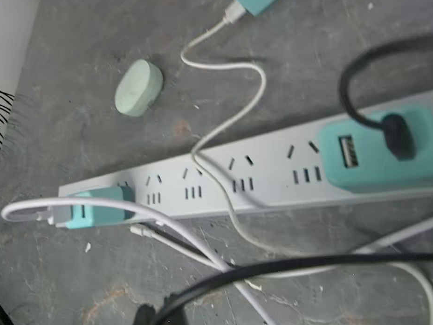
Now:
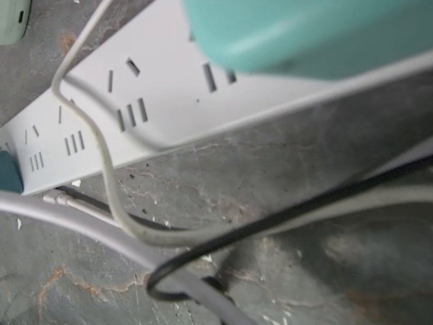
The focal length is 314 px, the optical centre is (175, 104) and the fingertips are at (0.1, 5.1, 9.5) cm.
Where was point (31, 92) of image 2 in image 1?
[138, 152]
